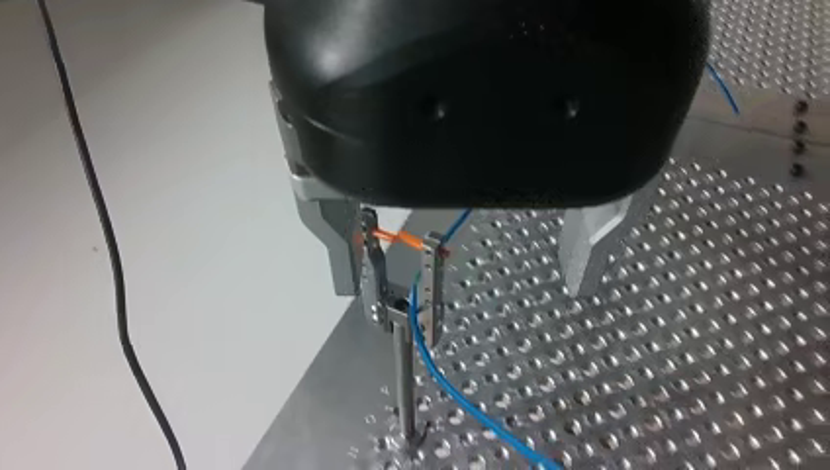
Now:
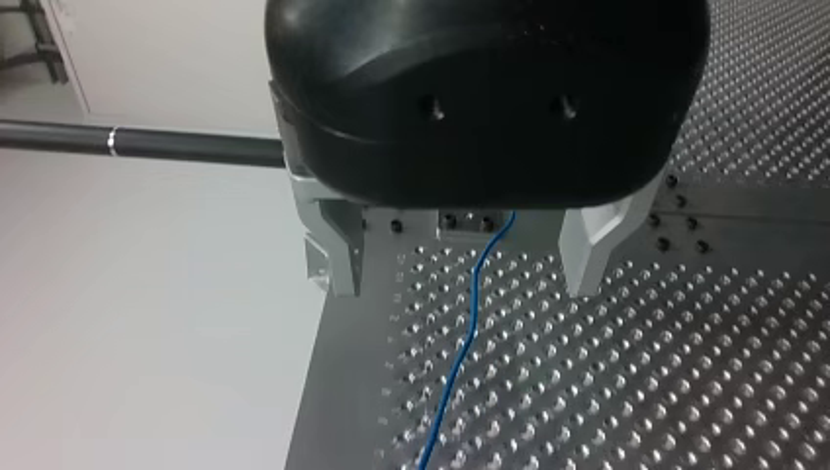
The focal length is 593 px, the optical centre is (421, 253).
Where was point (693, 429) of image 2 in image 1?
[743, 327]
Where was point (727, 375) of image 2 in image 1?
[804, 294]
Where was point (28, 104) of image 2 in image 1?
out of view
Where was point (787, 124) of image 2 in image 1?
out of view
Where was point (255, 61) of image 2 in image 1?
out of view
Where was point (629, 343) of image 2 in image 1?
[714, 245]
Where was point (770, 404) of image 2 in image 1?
out of view
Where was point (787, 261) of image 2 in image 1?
out of view
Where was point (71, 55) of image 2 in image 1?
out of view
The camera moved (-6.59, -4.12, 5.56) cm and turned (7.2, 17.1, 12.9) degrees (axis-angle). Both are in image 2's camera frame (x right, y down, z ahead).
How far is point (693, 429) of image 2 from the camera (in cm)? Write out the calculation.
In image 1: (743, 327)
Lens distortion: small
Corrected for the turn = (743, 327) rotated by (-7.2, -17.1, -12.9) degrees = (560, 343)
Shift in x = 560 - 693 = -133 px
Pixels from centre = 560 - 421 = 139 px
Depth = (focal length × move right - pixels from centre × move ahead) / shift = (593 × (-6.59) - 139 × 5.56) / (-133) = (-3907.87 - 772.84) / (-133) = -4680.71 / (-133) = 35.2 cm
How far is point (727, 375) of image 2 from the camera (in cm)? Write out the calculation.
In image 1: (804, 294)
Lens distortion: small
Corrected for the turn = (804, 294) rotated by (-7.2, -17.1, -12.9) degrees = (599, 301)
Shift in x = 599 - 727 = -128 px
Pixels from centre = 599 - 421 = 178 px
Depth = (focal length × move right - pixels from centre × move ahead) / shift = (593 × (-6.59) - 178 × 5.56) / (-128) = (-3907.87 - 989.68) / (-128) = -4897.55 / (-128) = 38.3 cm
